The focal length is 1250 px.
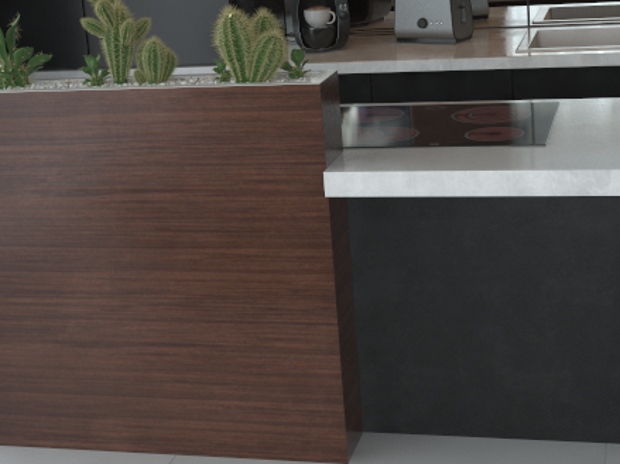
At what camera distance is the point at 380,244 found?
313 centimetres

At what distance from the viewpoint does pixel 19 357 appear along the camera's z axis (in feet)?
10.8

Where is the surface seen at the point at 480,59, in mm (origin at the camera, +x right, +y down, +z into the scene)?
(585, -590, 4243)

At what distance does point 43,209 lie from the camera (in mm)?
3140

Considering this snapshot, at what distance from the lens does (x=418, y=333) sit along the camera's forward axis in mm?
3175

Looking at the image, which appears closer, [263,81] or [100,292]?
[263,81]

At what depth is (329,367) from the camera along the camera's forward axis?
3.07 metres

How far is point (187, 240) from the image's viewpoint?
3063mm

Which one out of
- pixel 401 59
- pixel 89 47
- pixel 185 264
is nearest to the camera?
pixel 185 264

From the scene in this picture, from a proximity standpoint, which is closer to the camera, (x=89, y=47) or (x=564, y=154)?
(x=564, y=154)

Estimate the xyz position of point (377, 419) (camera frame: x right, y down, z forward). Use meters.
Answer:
(0.18, 0.49, 3.28)

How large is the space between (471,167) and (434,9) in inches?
73.2

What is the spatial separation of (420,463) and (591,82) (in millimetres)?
1678

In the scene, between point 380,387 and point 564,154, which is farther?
point 380,387

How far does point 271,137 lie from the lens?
9.60ft

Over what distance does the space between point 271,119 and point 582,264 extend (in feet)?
2.71

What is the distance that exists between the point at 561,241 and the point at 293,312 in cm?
67

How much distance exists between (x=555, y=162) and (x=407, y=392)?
0.77 metres

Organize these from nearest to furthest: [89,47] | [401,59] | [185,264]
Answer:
[185,264] < [401,59] < [89,47]

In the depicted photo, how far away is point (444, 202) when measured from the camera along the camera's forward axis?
3.05 metres

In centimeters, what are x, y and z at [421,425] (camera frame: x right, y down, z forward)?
(29, 50, 325)

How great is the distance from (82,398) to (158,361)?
0.25 meters

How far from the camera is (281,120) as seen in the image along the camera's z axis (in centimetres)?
291
